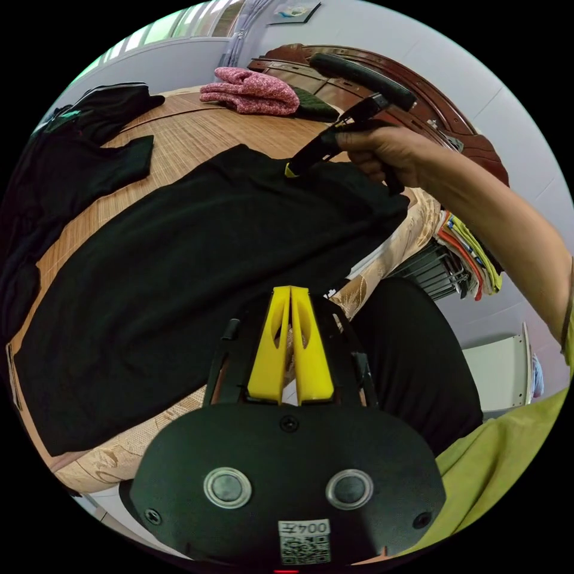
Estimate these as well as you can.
**Question:** Is the point at (289, 235) out past 0.09 m from the camera?
**Answer:** Yes

**Question:** How far back is the point at (402, 253) relative to the point at (216, 324), as seen by the camera? Use a full sentence.
**Answer:** The camera's distance to the point at (402, 253) is greater than its distance to the point at (216, 324) by 0.227 m.

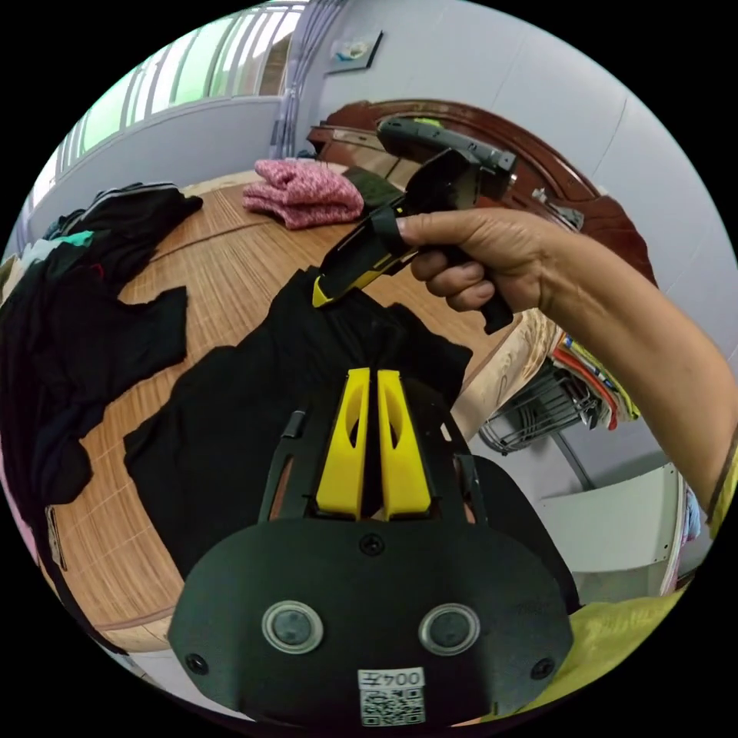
**Question:** Is the point at (193, 356) out past 0.1 m from the camera?
**Answer:** Yes

**Question:** How far back is the point at (457, 382) relative to the point at (318, 479), as seen by the camera? Use a full sentence.
**Answer:** The camera's distance to the point at (457, 382) is greater than its distance to the point at (318, 479) by 0.267 m.

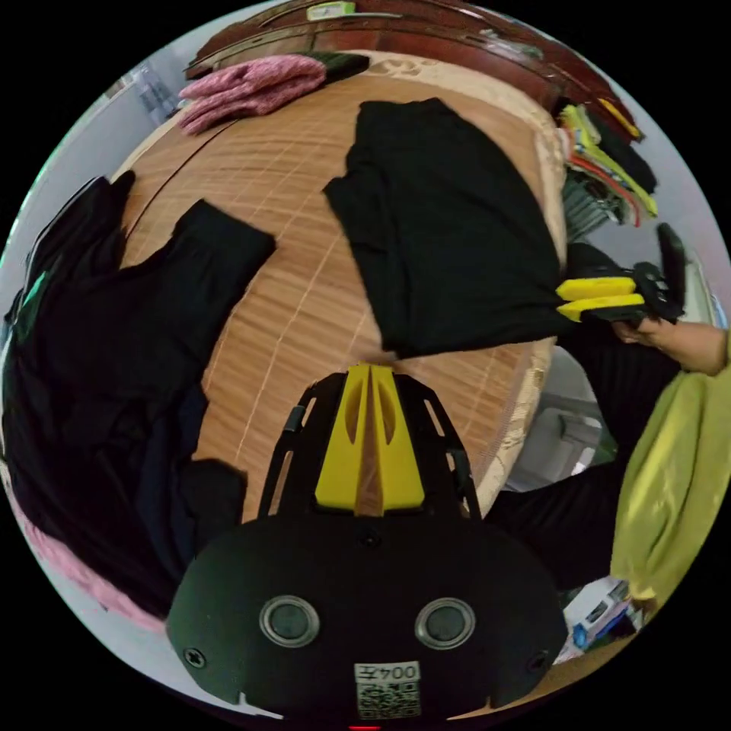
**Question:** Is the point at (491, 446) out past 0.5 m from the camera?
**Answer:** No

**Question:** How far back is the point at (537, 319) relative to the point at (435, 477), as seen by the camera? Use a full sentence.
**Answer:** The camera's distance to the point at (537, 319) is greater than its distance to the point at (435, 477) by 0.128 m.

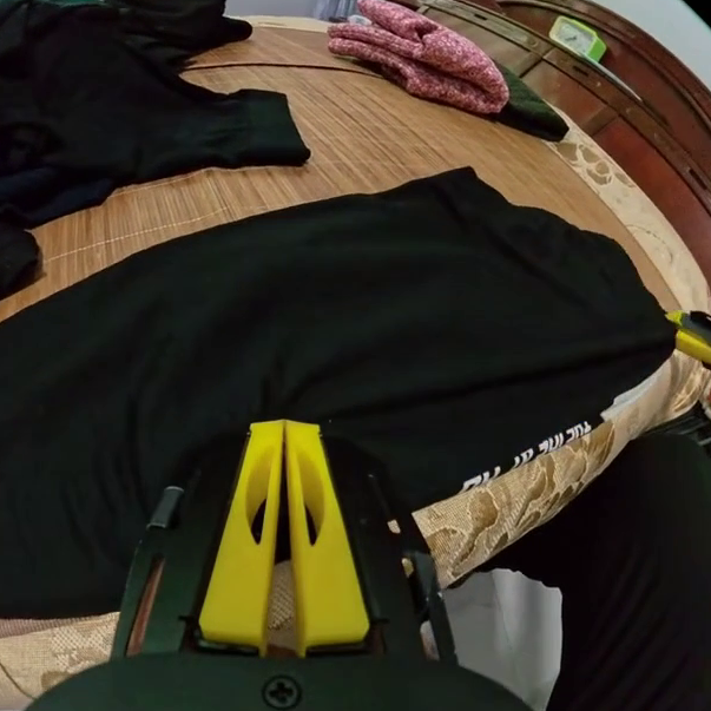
**Question:** Is the point at (272, 341) out past 0.3 m from the camera?
**Answer:** No

**Question:** How far back is the point at (486, 449) relative to the point at (130, 512), as seen by the camera? Use a full sentence.
**Answer:** The camera's distance to the point at (486, 449) is greater than its distance to the point at (130, 512) by 0.081 m.

